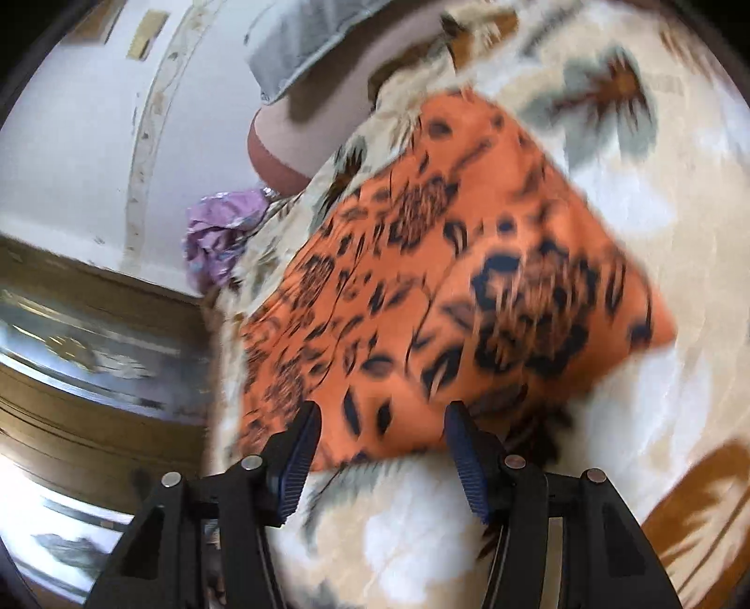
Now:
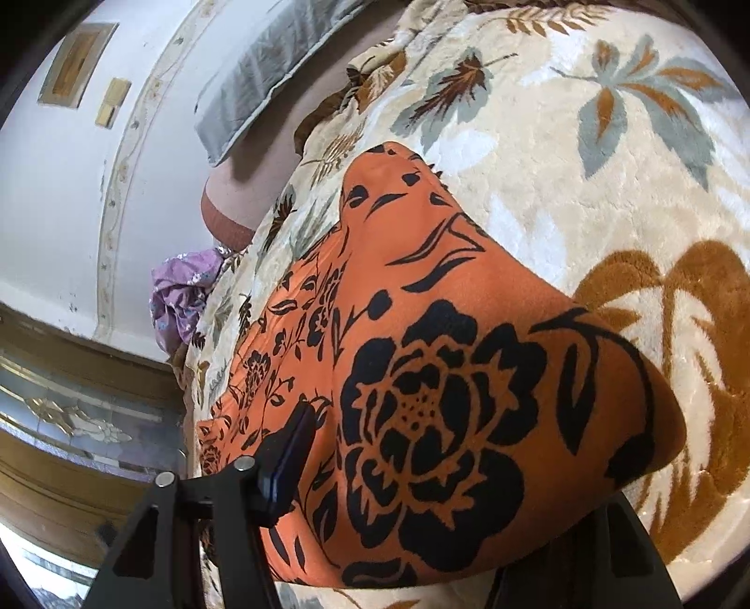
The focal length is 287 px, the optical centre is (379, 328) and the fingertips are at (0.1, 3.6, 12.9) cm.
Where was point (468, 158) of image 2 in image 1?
[636, 222]
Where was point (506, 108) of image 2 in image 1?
[685, 175]
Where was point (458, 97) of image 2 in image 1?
[614, 112]
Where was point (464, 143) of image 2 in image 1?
[632, 196]
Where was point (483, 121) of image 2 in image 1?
[657, 176]
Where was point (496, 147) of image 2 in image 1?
[673, 228]
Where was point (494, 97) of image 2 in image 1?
[666, 145]
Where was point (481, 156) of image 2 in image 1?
[653, 229]
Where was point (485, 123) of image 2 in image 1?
[661, 183]
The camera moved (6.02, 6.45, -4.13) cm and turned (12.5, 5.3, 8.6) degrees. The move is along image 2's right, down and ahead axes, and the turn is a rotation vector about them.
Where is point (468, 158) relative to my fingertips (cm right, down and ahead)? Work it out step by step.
Same point in image 1: (636, 222)
Lens distortion: too large to triangulate
Estimated depth ≈ 16.6 cm
Right of the camera ≈ 6.2 cm
Down from the camera ≈ -11.8 cm
Offset = (right, down, depth) - fingertips = (6.2, -11.8, 16.6) - (0.1, 3.6, 12.9) = (6.1, -15.4, 3.7) cm
Between the fingers? no
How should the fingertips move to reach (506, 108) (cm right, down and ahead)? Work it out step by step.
Same point in image 1: (685, 175)
Lens distortion: too large to triangulate
Estimated depth ≈ 14.5 cm
Right of the camera ≈ 9.1 cm
Down from the camera ≈ -15.8 cm
Offset = (right, down, depth) - fingertips = (9.1, -15.8, 14.5) - (0.1, 3.6, 12.9) = (9.0, -19.4, 1.6) cm
Between the fingers? no
